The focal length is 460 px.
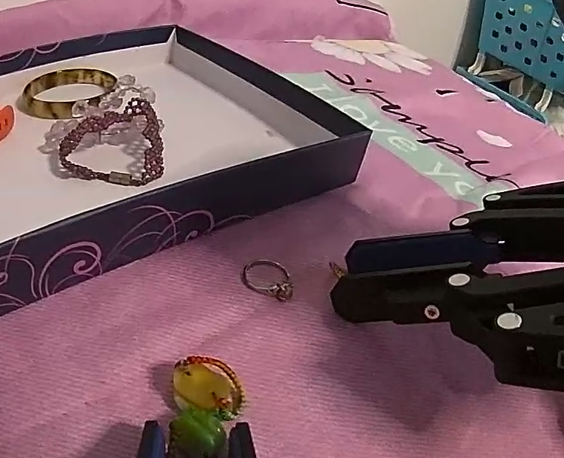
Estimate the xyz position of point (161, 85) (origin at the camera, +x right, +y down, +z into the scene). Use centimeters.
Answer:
(-7.6, -9.9, 29.6)

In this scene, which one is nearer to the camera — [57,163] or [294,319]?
[294,319]

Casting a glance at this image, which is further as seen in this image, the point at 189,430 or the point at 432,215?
the point at 432,215

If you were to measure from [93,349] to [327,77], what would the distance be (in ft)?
0.966

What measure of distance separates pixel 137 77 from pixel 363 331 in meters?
0.233

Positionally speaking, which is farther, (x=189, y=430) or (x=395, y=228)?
(x=395, y=228)

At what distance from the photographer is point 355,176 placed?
24.4 cm

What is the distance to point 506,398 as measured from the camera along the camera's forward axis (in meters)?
0.158

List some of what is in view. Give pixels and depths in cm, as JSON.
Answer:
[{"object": "green-and-yellow charm", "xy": [202, 413], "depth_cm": 11.8}]

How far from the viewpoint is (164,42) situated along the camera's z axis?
12.65 inches

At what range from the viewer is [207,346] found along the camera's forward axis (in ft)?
0.480

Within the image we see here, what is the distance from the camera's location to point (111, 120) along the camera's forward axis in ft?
0.700

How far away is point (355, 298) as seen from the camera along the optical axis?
163mm

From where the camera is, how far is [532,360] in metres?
0.107

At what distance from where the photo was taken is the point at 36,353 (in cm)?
12.8

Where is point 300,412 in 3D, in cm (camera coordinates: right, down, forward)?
(0.7, 5.6, 13.5)

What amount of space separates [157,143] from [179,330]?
104 millimetres

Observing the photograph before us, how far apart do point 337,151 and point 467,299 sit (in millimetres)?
108
